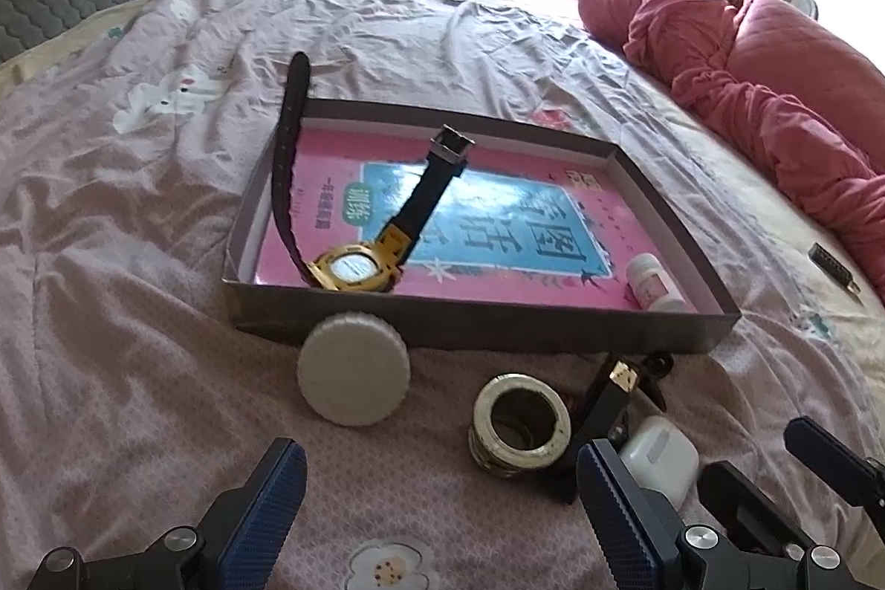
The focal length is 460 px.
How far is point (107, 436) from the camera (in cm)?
15.6
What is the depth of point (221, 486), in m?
0.158
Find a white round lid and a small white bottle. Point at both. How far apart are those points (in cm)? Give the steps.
White round lid: pixel (351, 366), depth ≈ 19.3 cm
Small white bottle: pixel (649, 282), depth ≈ 26.6 cm
Gap across the image ≈ 17.3 cm
Depth gap = 26.6 - 19.3 = 7.3 cm
Straight-line distance = √(gap across the image² + depth gap²) = √(17.3² + 7.3²) = 18.8 cm
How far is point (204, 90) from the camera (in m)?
0.376
